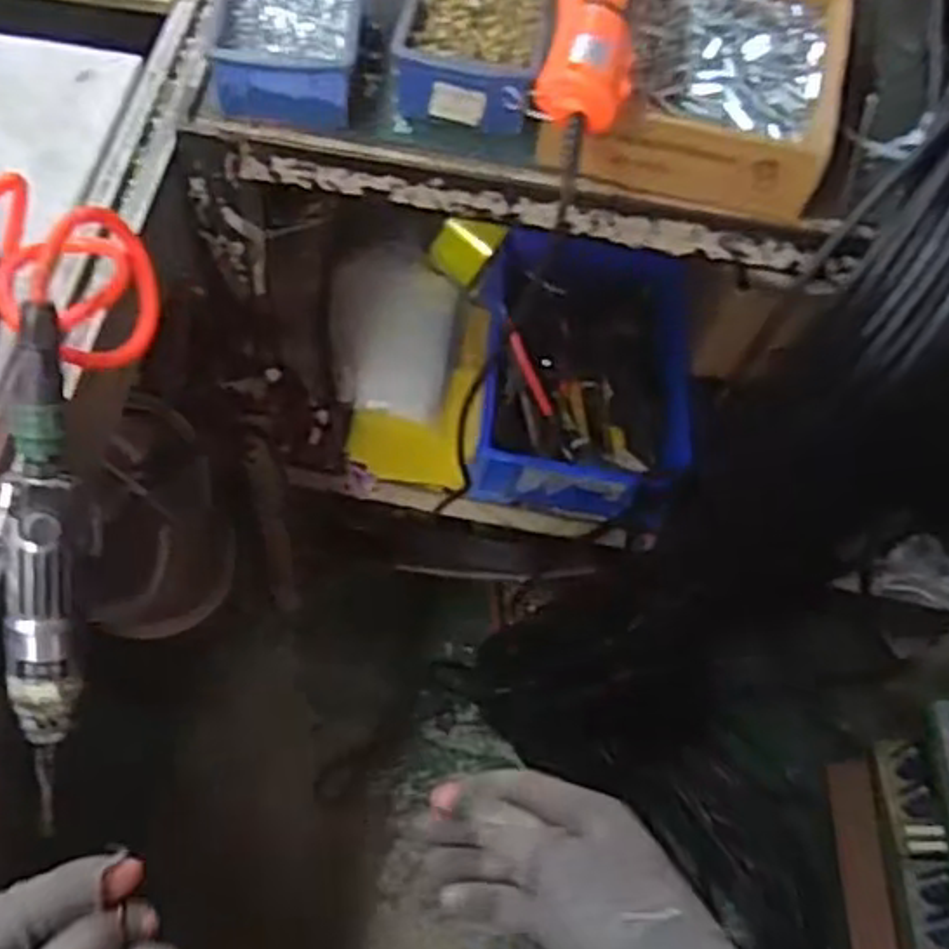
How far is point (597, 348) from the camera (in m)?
0.97
